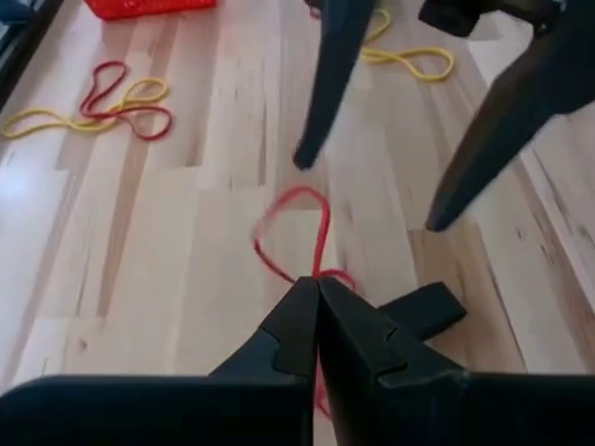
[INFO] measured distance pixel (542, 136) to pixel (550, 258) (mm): 101
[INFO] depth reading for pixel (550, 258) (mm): 235
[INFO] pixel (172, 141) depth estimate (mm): 303
